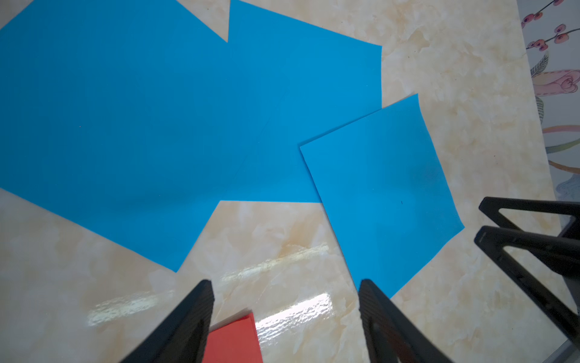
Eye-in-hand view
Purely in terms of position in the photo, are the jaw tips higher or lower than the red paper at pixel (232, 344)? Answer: Higher.
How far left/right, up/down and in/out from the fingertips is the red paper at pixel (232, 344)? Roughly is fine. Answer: Left by 48 mm, down by 115 mm, forward by 34 mm.
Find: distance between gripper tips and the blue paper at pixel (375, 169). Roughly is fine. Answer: 194 mm.
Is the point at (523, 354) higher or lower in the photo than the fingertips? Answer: Lower.
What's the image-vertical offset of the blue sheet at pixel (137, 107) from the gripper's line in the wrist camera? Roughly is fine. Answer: Up by 60 mm.
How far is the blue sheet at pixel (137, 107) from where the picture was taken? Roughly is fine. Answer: 169 mm.
